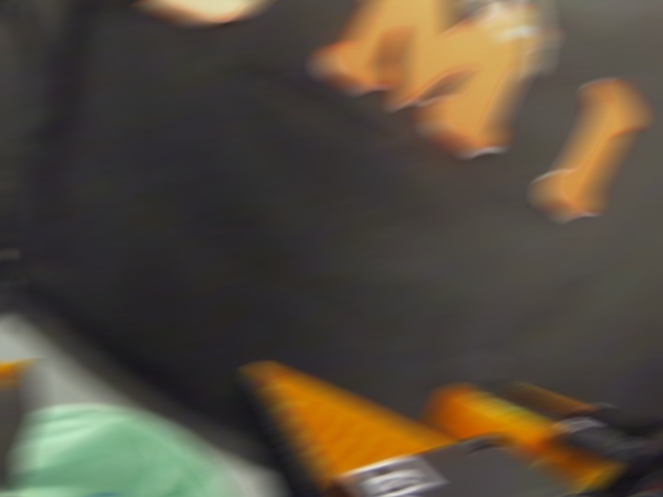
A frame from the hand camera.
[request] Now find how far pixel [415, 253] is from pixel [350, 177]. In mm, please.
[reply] roughly 211 millimeters
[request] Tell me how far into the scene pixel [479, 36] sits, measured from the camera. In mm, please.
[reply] About 650 millimeters from the camera.
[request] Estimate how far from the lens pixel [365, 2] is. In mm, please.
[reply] Roughly 625 millimeters from the viewpoint.
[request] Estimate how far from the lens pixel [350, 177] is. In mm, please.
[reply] Estimated at 773 millimeters.
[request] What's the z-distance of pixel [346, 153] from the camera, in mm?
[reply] It's roughly 752 millimeters from the lens.
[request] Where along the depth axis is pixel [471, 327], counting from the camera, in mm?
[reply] The camera is 945 millimeters from pixel [471, 327].
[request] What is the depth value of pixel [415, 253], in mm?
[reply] Roughly 845 millimeters.
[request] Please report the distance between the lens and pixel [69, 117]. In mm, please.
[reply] It's 708 millimeters away.
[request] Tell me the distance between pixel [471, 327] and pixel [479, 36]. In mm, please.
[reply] The distance is about 647 millimeters.
